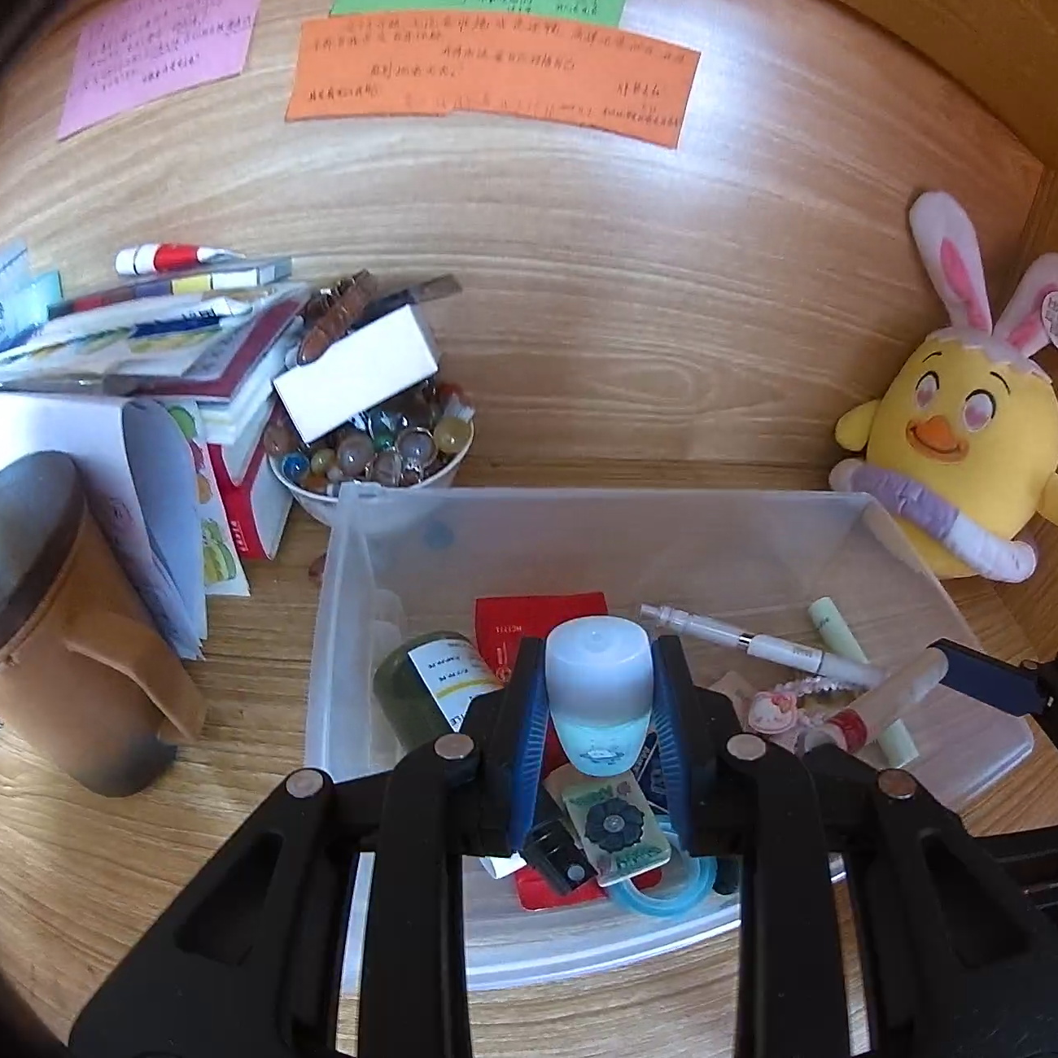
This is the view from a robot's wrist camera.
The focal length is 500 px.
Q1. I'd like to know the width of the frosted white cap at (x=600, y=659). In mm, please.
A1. 25 millimeters.

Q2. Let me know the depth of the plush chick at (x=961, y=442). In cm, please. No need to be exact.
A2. 25 centimeters.

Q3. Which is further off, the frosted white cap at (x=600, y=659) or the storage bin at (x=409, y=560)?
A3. The storage bin.

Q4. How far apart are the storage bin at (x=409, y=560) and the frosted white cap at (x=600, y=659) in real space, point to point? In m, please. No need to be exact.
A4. 0.12 meters.

